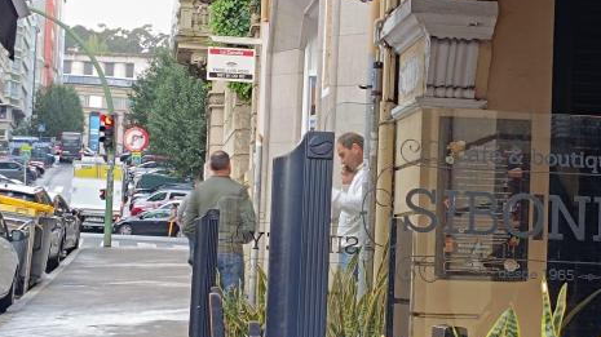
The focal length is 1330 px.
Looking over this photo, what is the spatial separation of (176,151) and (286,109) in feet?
141

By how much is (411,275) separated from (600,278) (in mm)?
769

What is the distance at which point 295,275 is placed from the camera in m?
3.57

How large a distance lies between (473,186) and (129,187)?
51.6 meters

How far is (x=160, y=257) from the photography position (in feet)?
98.1

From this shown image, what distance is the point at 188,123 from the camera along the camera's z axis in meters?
63.3

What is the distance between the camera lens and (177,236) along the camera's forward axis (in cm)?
4233

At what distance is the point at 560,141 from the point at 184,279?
18.9 metres

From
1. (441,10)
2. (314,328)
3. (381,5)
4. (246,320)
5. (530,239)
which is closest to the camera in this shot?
(314,328)

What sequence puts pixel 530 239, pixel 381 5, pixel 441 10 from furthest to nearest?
pixel 381 5 → pixel 441 10 → pixel 530 239

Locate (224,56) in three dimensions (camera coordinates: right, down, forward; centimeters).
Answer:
(-138, -203, 2414)

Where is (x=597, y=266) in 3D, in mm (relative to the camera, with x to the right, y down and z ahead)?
(1036, 342, 4597)

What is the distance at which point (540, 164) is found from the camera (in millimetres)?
4582

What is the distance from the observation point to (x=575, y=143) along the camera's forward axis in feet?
15.1

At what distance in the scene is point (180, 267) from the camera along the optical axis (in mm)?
26669

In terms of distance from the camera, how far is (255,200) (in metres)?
22.2

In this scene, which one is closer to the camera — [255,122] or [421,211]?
[421,211]

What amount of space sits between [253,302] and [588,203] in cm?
355

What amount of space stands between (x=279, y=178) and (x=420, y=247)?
1264 mm

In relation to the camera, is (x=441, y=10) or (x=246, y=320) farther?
(x=441, y=10)

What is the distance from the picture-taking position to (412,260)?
499 centimetres

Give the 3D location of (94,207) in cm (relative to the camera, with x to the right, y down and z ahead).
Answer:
(-747, 142, 4865)

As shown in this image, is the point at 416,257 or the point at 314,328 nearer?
the point at 314,328
